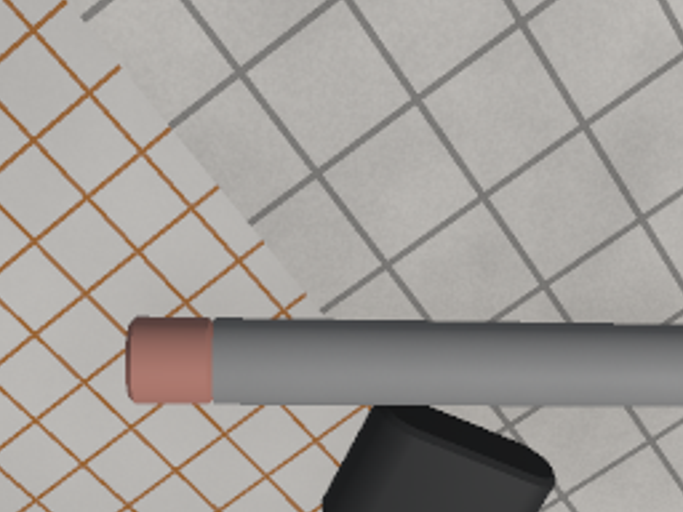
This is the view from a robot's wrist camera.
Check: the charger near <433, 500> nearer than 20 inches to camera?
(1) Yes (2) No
(1) Yes
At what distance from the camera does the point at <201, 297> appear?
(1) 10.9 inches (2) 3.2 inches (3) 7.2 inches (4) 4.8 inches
(3) 7.2 inches
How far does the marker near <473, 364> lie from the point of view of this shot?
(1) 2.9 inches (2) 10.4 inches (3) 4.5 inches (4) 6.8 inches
(4) 6.8 inches
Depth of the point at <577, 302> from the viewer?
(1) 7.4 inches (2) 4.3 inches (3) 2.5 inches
(1) 7.4 inches
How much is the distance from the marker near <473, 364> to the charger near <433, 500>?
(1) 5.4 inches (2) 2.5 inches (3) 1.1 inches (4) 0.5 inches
(3) 1.1 inches
